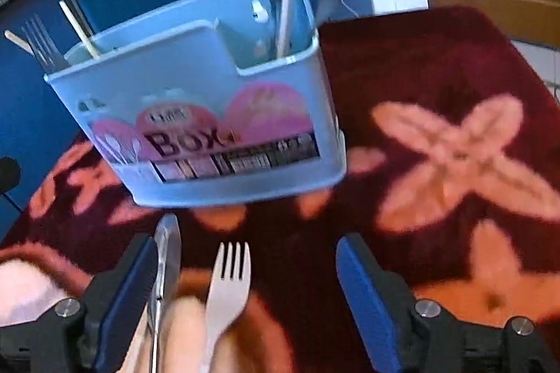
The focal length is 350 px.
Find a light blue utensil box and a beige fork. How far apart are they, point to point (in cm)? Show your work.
Light blue utensil box: at (188, 106), depth ≈ 21.0 cm
Beige fork: at (230, 286), depth ≈ 20.2 cm
Offset in the image plane ≈ 11.3 cm
Depth offset = 21.0 - 20.2 = 0.8 cm
Distance = √(offset in the image plane² + depth offset²) = √(11.3² + 0.8²) = 11.3 cm
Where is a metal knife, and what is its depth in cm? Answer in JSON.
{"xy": [166, 237], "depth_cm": 24.7}
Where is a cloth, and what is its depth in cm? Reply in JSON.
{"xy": [470, 188], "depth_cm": 19.8}
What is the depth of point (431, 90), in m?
0.281
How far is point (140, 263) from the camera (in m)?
0.097
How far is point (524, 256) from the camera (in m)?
0.144
